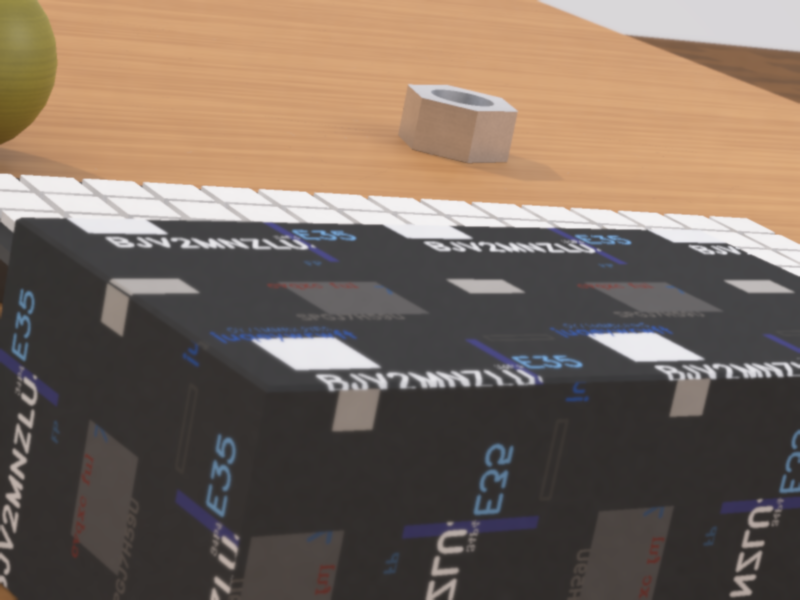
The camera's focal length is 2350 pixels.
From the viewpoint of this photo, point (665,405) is 41.4 centimeters away.
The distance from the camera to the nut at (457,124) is 88.3 centimeters.
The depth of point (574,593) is 41.7 centimeters.
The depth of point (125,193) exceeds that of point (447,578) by 27.3 centimeters.
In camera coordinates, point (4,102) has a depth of 72.5 centimeters.
